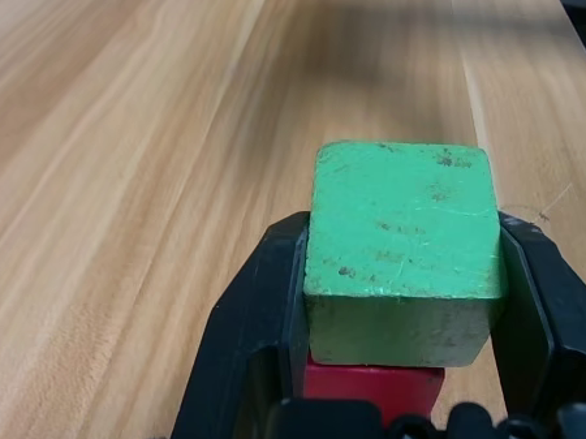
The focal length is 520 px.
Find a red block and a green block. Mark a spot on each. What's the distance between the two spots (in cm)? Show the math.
Red block: pixel (399, 391), depth ≈ 13.1 cm
Green block: pixel (408, 284), depth ≈ 10.1 cm
Offset in the image plane ≈ 3.2 cm
Depth offset = 13.1 − 10.1 = 3.0 cm
Distance = √(offset in the image plane² + depth offset²) = √(3.2² + 3.0²) = 4.4 cm
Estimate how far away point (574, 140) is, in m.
0.284
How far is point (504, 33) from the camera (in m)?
0.373
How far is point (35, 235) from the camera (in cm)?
20.2
